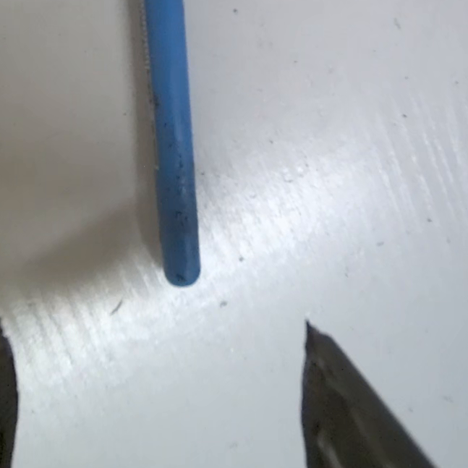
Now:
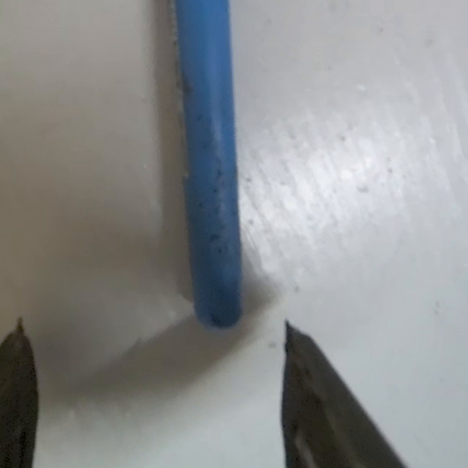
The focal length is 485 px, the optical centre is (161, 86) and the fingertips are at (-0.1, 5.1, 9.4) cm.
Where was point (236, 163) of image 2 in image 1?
[193, 159]
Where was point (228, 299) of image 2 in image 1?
[189, 262]
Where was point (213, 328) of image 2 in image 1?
[178, 284]
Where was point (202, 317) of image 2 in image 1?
[169, 275]
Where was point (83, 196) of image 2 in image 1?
[77, 183]
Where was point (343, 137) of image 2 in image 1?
[271, 141]
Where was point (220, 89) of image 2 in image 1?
[180, 104]
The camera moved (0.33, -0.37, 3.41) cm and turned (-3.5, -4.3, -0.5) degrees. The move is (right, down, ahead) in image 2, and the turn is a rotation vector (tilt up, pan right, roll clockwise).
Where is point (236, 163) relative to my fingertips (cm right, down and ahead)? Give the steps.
In image 1: (193, 159)
Lens distortion: small
Without the rotation = (193, 159) rotated by (3.5, 4.3, 0.5) degrees = (229, 130)
Shift in y = 130 - 163 = -33 px
Pixels from centre = 130 - 86 = 44 px
Depth = (focal length · move down - pixels from centre · move ahead) / shift = (485 · (-0.37) - 44 · 3.41) / (-33) = (-179.45 - 150.04) / (-33) = -329.49 / (-33) = 10.0 cm
Right of the camera = (x - centre x) · depth / focal length = (236 - 161) · 10.0 / 485 = 1.5 cm
Down from the camera = (y - centre y) · depth / focal length = (163 - 86) · 10.0 / 485 = 1.6 cm
Offset = (right, down, depth) - fingertips = (1.5, 1.6, 10.0) - (-0.1, 5.1, 9.4) = (1.6, -3.5, 0.6) cm
Is that point where the fingertips would close? no
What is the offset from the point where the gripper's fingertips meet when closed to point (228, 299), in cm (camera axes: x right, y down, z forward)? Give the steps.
In image 1: (189, 262)
Lens distortion: small
Without the rotation = (189, 262) rotated by (3.5, 4.3, 0.5) degrees = (223, 231)
Shift in y = 231 - 299 = -68 px
Pixels from centre = 231 - 86 = 145 px
Depth = (focal length · move down - pixels from centre · move ahead) / shift = (485 · (-0.37) - 145 · 3.41) / (-68) = (-179.45 - 494.45) / (-68) = -673.9 / (-68) = 9.9 cm
Right of the camera ≈ 1.4 cm
Down from the camera ≈ 4.1 cm
Offset = (right, down, depth) - fingertips = (1.4, 4.1, 9.9) - (-0.1, 5.1, 9.4) = (1.5, -1.0, 0.5) cm
Is that point where the fingertips would close? maybe
